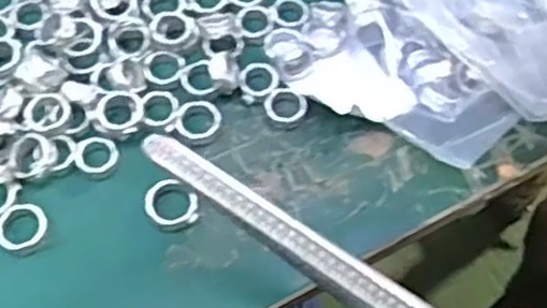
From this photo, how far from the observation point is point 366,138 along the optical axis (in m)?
0.387

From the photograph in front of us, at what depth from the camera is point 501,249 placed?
44.48 inches

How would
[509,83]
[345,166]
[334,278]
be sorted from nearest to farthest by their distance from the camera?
[334,278] < [509,83] < [345,166]

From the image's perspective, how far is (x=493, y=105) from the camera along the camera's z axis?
35.7 cm

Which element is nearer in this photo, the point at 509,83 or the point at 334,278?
the point at 334,278

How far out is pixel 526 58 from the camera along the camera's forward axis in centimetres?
33.4

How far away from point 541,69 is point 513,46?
0.016 metres

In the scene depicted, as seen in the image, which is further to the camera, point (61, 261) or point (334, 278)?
point (61, 261)

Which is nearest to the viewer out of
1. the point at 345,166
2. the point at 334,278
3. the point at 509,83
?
the point at 334,278

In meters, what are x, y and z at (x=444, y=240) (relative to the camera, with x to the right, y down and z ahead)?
(0.249, 0.127, 1.123)

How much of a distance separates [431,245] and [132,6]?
0.806 meters

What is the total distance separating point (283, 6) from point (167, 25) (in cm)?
6.5

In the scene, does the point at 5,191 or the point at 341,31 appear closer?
the point at 5,191

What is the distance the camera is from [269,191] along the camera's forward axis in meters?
0.372

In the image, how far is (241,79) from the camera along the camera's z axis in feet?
1.289

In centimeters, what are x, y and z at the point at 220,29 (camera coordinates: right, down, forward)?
(-2.8, -6.6, 40.3)

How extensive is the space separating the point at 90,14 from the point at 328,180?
155mm

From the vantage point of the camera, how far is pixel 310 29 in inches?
16.07

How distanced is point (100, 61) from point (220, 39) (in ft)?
0.214

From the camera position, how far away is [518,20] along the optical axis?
0.332 meters

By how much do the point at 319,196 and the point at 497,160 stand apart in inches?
3.66

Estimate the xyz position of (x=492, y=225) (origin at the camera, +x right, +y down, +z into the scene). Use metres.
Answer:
(0.319, 0.105, 1.124)

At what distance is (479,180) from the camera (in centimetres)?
37.8
